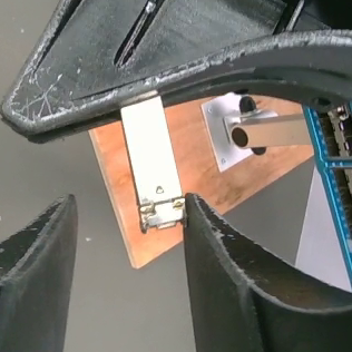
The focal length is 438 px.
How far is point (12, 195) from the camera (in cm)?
44.5
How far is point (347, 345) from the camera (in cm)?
4.4
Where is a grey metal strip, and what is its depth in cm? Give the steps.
Location: (153, 157)
Opposite edges: (141, 101), (164, 227)
Size in pixels = sqrt((164 - 141)**2 + (227 - 101)**2) = 128 px
Physical size ~ 3.9 cm
Distance from the camera = focal length * physical size / size in pixels = 438 * 3.9 / 128 = 13.3 cm
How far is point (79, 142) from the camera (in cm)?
49.3
